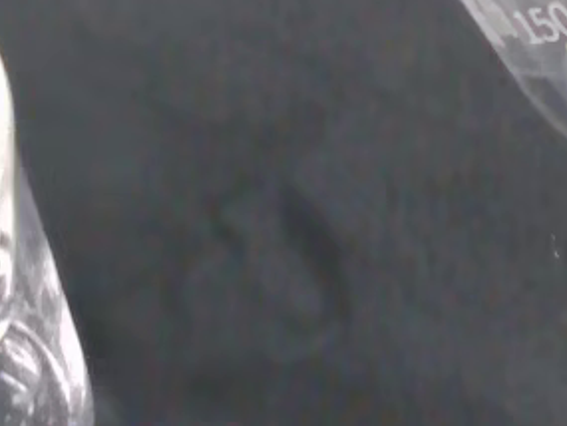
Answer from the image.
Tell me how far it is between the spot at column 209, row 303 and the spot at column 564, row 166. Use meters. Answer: About 0.092m, straight-line.
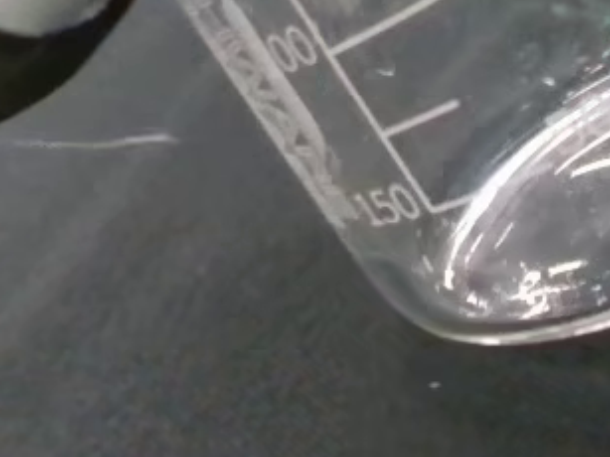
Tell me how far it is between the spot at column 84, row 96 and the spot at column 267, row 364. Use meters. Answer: About 0.136m, straight-line.
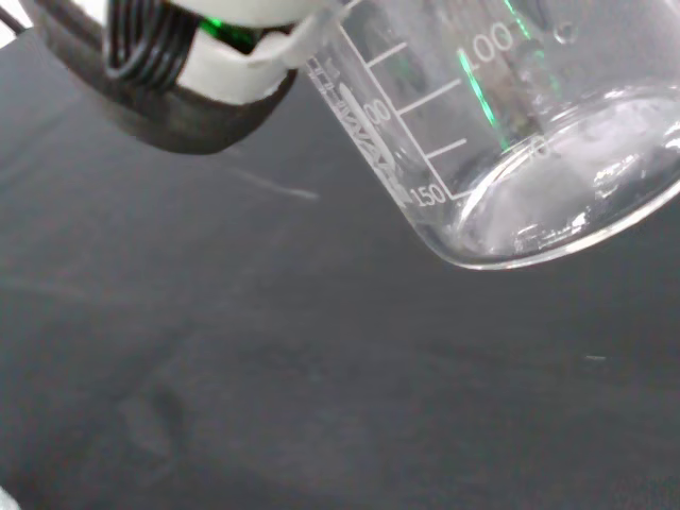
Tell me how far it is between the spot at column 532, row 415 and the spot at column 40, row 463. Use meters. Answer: About 0.178m, straight-line.
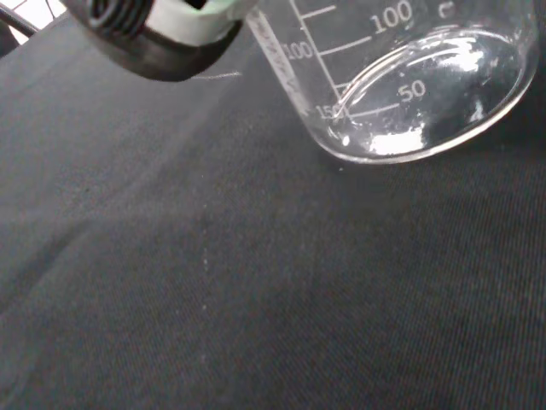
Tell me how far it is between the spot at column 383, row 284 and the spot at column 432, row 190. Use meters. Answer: About 0.028m, straight-line.
